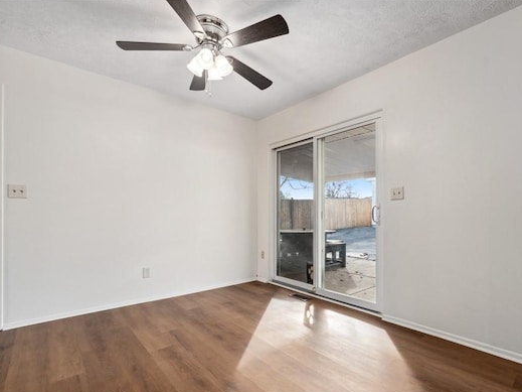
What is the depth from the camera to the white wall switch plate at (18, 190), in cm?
241.0
